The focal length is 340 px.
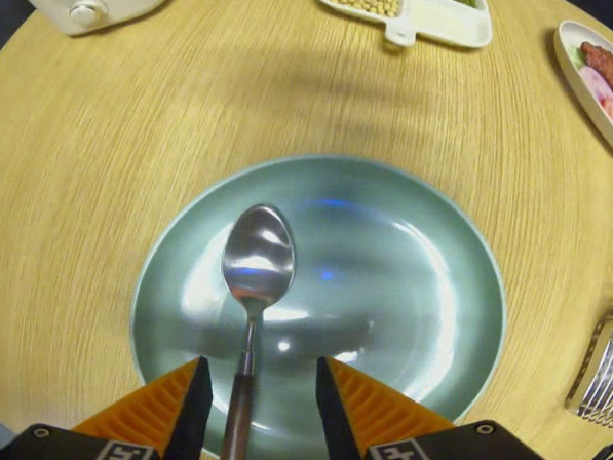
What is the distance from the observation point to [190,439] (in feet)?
0.293

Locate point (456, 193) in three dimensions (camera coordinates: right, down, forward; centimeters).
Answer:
(10.1, -2.7, 20.9)

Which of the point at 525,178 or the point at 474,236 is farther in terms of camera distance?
the point at 525,178

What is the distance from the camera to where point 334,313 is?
0.621 ft

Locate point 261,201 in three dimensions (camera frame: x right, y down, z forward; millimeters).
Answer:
(-25, -18, 189)

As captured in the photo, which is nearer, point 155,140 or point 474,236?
point 474,236

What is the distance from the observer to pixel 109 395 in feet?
0.605

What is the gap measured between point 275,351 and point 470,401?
0.125 metres

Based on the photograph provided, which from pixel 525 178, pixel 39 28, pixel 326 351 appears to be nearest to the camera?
pixel 326 351

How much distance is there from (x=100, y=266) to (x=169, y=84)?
166mm

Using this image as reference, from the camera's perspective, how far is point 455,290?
184 mm

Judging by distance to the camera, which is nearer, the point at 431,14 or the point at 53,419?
the point at 53,419

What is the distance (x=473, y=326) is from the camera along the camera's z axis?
177mm

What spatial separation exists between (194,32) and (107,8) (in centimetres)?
9.0

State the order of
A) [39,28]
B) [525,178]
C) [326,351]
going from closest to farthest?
[326,351]
[525,178]
[39,28]

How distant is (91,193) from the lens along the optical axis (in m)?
0.207

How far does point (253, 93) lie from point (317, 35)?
0.087m

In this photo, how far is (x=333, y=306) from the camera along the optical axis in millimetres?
190

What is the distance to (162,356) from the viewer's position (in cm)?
17.3

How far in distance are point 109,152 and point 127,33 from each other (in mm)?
154

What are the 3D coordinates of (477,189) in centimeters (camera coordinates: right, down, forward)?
(11.9, -3.1, 20.9)

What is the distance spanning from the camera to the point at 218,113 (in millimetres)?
219
